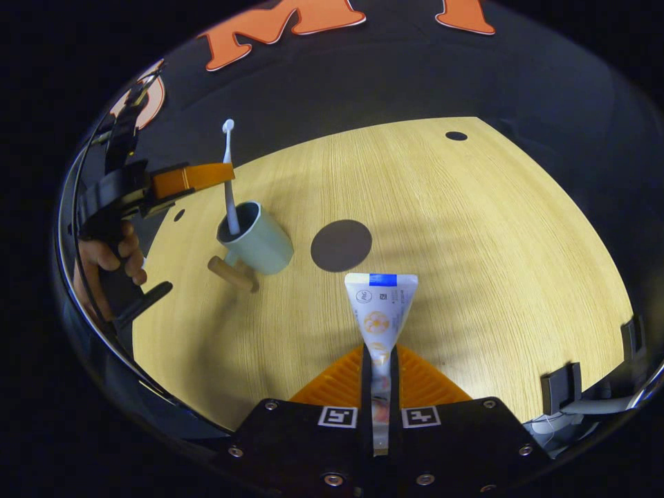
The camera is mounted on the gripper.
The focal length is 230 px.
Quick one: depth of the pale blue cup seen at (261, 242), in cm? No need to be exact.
27 cm
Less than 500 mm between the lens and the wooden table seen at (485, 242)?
Yes
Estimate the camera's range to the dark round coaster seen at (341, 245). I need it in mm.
305 mm
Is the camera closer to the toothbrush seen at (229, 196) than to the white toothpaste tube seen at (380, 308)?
No
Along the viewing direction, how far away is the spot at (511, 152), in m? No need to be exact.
0.31 m
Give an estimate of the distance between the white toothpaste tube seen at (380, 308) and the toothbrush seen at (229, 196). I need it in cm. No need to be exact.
21 cm
